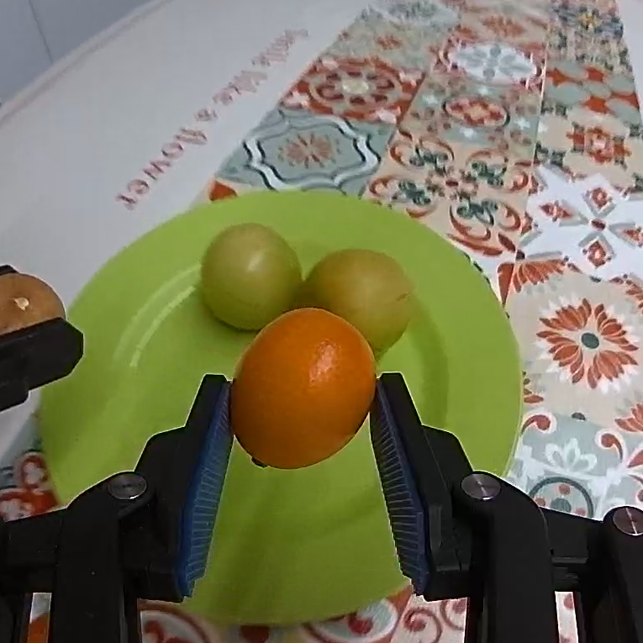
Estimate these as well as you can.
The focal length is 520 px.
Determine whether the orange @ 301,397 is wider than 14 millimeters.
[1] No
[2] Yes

[2] Yes

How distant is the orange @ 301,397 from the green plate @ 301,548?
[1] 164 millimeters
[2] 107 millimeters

[2] 107 millimeters

